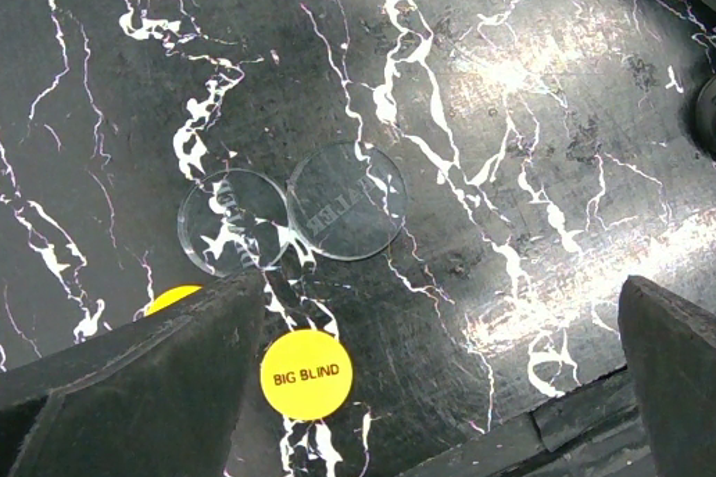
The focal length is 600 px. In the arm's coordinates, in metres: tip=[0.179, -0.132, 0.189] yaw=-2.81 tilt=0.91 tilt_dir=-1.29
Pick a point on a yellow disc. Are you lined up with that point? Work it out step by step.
Yellow disc: at (305, 369)
Spot straight below the gripper: (421, 259)
Error right in the picture: about -0.061 m
Error up in the picture: about -0.058 m
Picture right, in the arm's axes = (cos(yaw), sin(yaw)) = (cos(-2.81), sin(-2.81)) = (-0.946, -0.326)
Picture up, in the arm's axes = (-sin(yaw), cos(yaw)) = (0.326, -0.946)
Move = error right * picture right + error up * picture up = -0.061 * (-0.946, -0.326) + (-0.058) * (0.326, -0.946) = (0.039, 0.075) m
Target = tip + move = (0.179, -0.132) + (0.039, 0.075) = (0.218, -0.057) m
Length of the move = sqrt(0.039^2 + 0.075^2) = 0.085 m
Lined up (within 0.02 m)? 0.085 >= 0.02, so no
